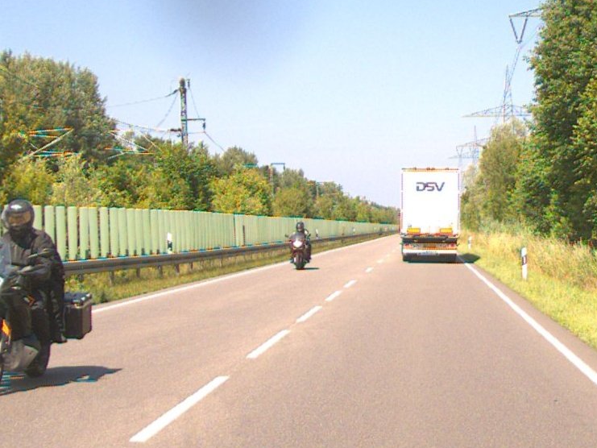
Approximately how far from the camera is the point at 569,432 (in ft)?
32.3

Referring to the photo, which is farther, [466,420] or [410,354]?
[410,354]

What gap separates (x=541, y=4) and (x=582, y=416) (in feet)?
120

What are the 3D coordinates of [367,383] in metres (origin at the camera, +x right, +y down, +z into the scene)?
(0.69, 1.52, 12.93)

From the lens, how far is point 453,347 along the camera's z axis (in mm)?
16739

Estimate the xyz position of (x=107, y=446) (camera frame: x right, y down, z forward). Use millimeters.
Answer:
(-1311, 1473, 9225)

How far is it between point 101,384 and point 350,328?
7459 mm

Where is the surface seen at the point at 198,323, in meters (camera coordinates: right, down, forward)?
(-1.58, 1.52, 21.12)

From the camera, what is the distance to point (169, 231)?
127 ft

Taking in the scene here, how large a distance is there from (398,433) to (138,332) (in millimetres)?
10198

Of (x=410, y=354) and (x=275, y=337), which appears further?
(x=275, y=337)

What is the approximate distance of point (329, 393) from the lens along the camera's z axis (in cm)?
1217

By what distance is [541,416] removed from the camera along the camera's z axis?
10578mm

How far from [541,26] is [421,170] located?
11422mm

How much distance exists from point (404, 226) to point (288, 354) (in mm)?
39524

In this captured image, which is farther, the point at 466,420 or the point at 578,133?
the point at 578,133

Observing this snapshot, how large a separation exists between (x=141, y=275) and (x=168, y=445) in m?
26.6

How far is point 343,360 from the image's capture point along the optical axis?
600 inches

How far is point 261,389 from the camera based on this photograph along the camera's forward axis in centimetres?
1251

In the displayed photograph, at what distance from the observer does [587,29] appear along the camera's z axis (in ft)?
142

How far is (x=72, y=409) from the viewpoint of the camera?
11.2 m

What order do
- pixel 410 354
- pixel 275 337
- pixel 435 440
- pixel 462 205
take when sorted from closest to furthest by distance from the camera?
pixel 435 440 → pixel 410 354 → pixel 275 337 → pixel 462 205

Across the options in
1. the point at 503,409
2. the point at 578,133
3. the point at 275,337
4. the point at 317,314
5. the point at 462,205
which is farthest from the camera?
the point at 462,205
